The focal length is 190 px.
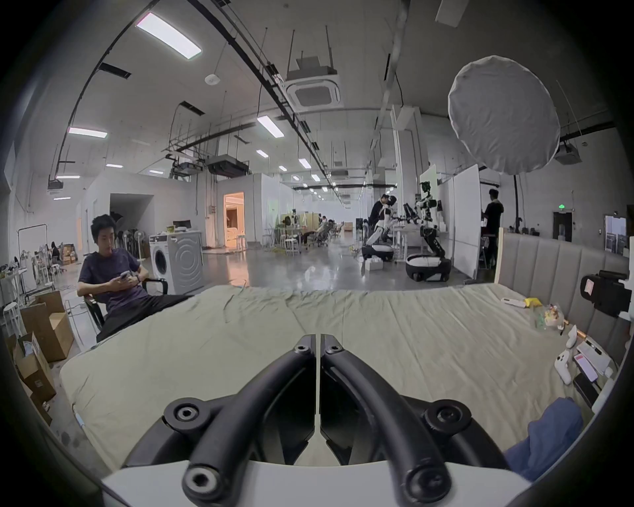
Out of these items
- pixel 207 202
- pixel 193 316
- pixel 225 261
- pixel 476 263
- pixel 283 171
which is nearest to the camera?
pixel 193 316

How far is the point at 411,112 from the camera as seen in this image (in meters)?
3.069

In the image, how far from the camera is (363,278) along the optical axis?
3049 mm

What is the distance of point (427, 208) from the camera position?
8.082 feet

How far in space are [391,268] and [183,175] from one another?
8042 millimetres

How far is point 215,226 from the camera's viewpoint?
7.073 metres

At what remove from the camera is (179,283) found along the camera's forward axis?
80.01 inches

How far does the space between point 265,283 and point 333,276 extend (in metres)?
1.178

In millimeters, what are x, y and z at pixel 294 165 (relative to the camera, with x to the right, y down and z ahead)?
(-1018, -3880, 7648)

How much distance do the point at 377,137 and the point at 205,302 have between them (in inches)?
293.38

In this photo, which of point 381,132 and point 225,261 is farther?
point 381,132

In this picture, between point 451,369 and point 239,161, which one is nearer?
point 451,369

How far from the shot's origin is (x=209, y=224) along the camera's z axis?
22.135 feet

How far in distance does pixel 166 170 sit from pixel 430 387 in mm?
8883

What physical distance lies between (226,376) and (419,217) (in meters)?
2.826

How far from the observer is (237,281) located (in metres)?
3.160

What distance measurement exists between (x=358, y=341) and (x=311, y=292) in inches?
20.51

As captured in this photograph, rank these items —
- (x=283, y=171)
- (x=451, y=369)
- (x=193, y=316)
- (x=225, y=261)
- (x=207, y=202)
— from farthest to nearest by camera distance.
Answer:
(x=283, y=171)
(x=207, y=202)
(x=225, y=261)
(x=193, y=316)
(x=451, y=369)

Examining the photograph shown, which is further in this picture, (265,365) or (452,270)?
(452,270)

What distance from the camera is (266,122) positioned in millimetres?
3689

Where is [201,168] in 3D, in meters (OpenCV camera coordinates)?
(-4.685, -3.452, 6.171)

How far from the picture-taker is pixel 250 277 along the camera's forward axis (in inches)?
132.72

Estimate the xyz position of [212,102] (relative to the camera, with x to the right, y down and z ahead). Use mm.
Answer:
(-3006, -4373, 3681)
